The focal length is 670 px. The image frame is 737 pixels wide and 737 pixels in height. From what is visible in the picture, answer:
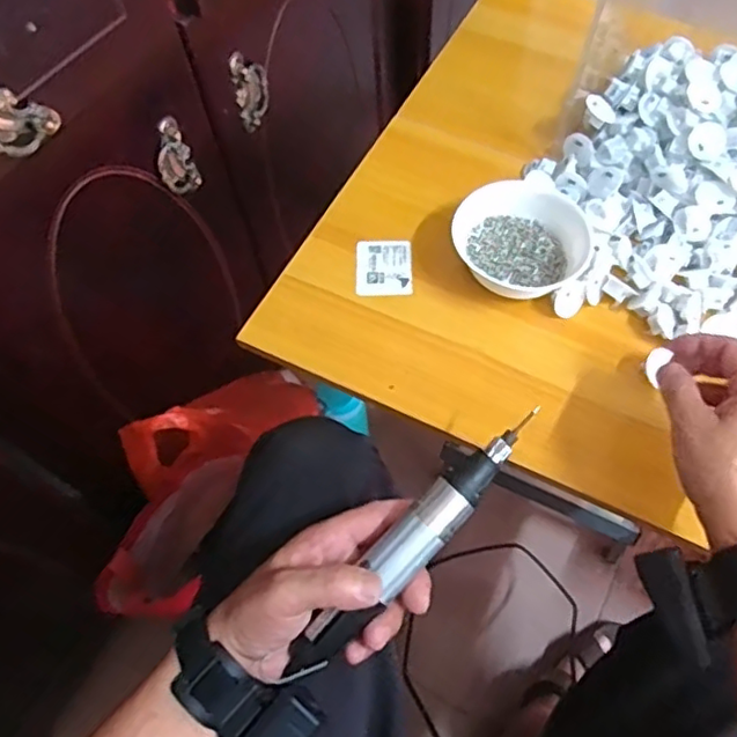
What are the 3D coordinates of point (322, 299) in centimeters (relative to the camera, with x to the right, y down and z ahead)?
(-3.9, -6.1, 58.0)

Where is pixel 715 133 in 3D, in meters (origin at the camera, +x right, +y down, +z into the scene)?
(0.314, -0.213, 0.570)

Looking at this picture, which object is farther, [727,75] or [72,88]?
[727,75]

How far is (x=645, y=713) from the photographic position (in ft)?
1.53

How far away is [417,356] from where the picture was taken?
559 mm

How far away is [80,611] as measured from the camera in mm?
756

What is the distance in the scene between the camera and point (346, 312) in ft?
1.89

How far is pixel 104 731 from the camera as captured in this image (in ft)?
1.33

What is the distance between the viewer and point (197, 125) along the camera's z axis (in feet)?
2.03

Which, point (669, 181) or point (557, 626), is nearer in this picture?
point (669, 181)

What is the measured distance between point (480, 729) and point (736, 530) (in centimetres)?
61.8

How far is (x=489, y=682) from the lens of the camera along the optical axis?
897 mm

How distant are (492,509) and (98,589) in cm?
52.2

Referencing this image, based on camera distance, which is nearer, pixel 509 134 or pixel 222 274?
pixel 509 134

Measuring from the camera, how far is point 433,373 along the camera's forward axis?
55.3 cm

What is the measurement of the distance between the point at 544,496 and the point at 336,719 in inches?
20.04

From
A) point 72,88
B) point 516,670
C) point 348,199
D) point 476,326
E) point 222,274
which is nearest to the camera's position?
point 72,88

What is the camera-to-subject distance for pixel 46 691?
29.74 inches

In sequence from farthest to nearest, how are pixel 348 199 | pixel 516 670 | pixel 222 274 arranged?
pixel 516 670
pixel 222 274
pixel 348 199

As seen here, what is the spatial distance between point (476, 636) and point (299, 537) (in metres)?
0.57

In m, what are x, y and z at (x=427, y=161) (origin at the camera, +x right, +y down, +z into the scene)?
(0.060, -0.209, 0.657)

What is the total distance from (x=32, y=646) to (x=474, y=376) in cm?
51.6

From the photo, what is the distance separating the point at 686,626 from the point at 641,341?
23.4 cm
